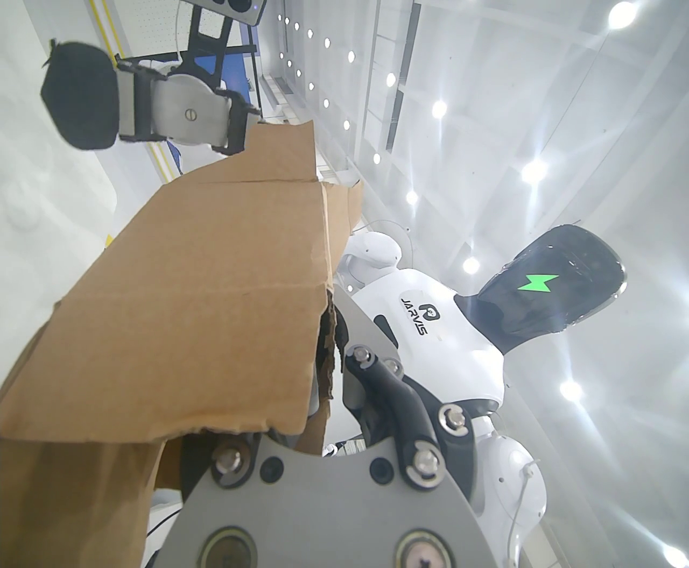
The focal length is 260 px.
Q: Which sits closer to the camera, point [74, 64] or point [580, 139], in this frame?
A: point [74, 64]
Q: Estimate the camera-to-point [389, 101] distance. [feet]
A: 14.9
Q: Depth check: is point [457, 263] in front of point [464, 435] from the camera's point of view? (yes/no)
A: no
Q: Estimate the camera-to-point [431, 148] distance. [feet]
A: 13.8
